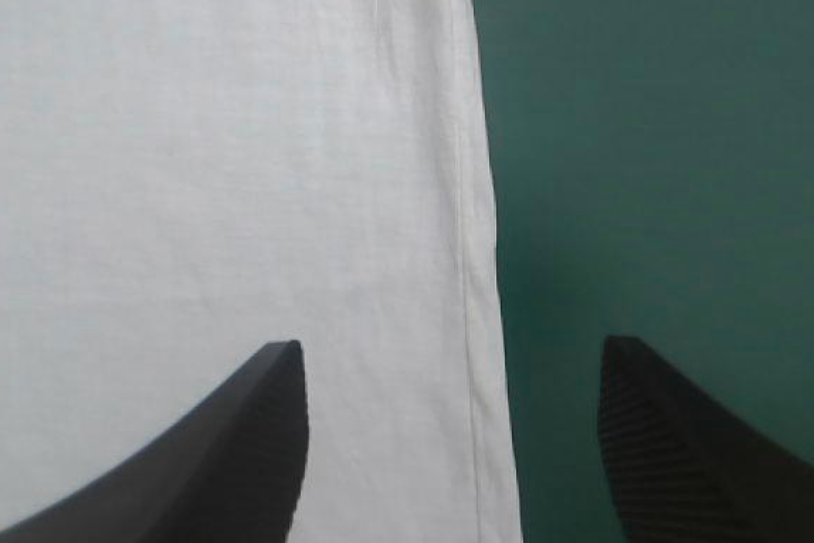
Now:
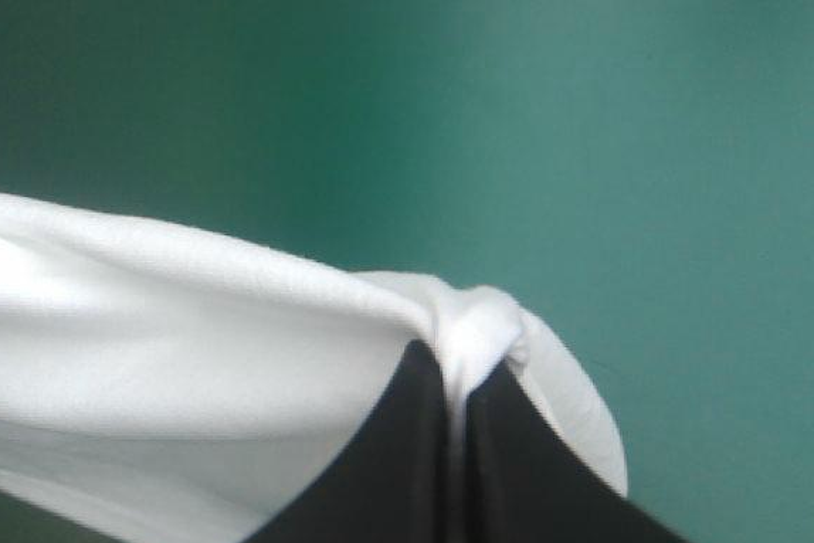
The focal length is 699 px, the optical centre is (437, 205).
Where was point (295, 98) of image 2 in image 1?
out of view
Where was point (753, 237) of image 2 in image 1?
out of view
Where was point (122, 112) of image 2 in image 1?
out of view
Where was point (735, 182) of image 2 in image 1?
out of view
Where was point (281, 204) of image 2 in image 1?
out of view
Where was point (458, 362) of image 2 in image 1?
moved
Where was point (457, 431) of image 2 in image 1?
on the gripper
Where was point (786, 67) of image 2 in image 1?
out of view
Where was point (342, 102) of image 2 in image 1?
out of view
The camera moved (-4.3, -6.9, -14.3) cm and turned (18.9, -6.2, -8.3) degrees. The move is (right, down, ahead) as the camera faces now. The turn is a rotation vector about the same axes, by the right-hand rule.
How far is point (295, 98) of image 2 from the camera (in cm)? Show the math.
Same point in image 1: out of view, so can't triangulate
Estimated depth ≈ 51.2 cm
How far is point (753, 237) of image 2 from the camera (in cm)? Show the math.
Same point in image 1: out of view, so can't triangulate
Estimated depth ≈ 43.1 cm
